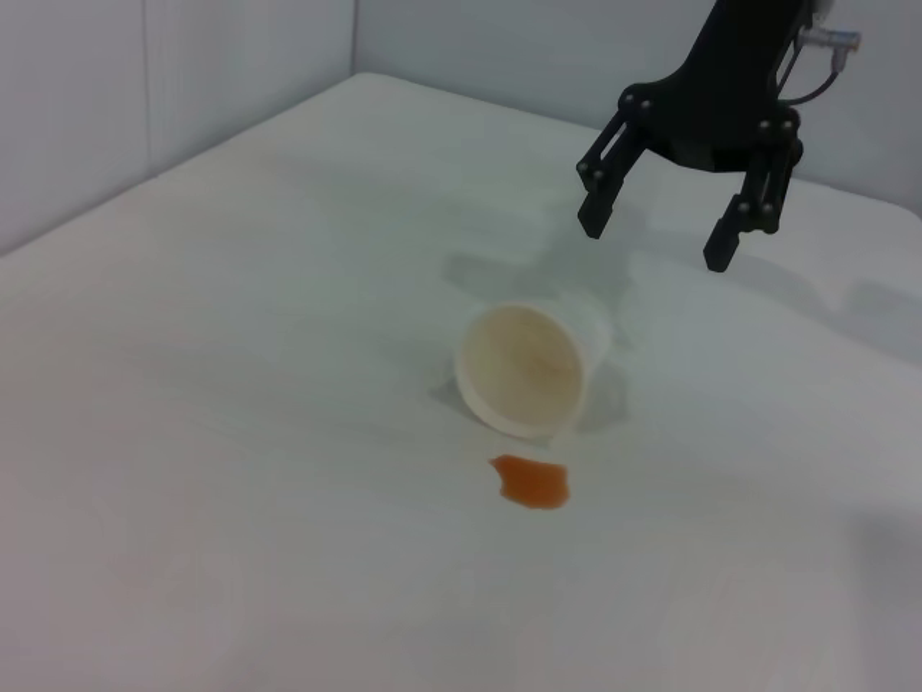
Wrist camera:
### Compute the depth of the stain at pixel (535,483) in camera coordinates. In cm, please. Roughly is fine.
43 centimeters or so.

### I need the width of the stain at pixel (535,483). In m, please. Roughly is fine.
About 0.03 meters, judging by the image.

